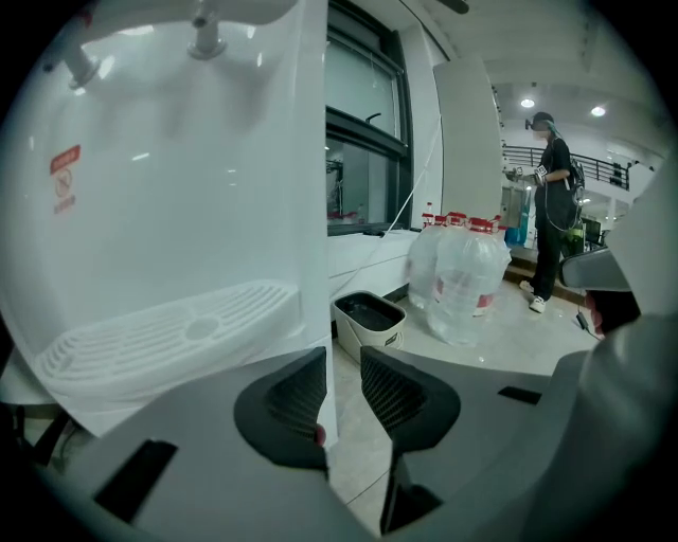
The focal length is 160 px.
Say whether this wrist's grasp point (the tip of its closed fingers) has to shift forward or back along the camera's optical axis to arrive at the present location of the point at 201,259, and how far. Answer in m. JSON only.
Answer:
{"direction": "back", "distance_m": 0.022}

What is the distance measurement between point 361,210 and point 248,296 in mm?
1302

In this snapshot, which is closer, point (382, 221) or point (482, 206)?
point (482, 206)

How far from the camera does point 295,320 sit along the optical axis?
0.12m

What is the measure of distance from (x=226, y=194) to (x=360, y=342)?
48.6cm

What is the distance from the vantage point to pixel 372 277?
0.70 m

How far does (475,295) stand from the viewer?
1.560ft

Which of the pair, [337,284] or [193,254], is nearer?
[193,254]

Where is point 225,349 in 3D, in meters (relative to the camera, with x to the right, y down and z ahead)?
(-0.060, 0.042, 0.068)

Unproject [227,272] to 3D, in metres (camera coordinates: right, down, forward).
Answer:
(-0.080, 0.001, 0.100)

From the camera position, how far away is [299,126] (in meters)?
0.08

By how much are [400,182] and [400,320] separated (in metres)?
1.19

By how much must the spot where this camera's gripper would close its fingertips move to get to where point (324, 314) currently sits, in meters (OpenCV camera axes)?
(-0.021, -0.014, 0.027)

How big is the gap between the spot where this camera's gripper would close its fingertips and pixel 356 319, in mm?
491

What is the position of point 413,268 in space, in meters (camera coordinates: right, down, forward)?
(0.408, -0.014, 0.837)

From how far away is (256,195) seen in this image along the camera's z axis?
0.315 feet

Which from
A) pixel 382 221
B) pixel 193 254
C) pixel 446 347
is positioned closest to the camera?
pixel 193 254

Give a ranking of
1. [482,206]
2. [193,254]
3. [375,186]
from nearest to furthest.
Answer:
1. [193,254]
2. [482,206]
3. [375,186]

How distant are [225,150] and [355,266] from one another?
565 millimetres

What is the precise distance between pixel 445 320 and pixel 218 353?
2.411 feet

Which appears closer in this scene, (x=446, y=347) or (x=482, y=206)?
(x=446, y=347)

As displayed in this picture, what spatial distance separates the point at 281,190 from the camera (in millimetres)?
96

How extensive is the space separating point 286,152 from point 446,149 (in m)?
1.36

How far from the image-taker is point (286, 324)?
0.352 ft

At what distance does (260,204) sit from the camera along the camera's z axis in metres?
0.10

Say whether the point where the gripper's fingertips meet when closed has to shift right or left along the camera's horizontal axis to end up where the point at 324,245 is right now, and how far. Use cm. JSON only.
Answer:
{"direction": "left", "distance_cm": 1.9}

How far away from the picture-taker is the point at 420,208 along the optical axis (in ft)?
3.70
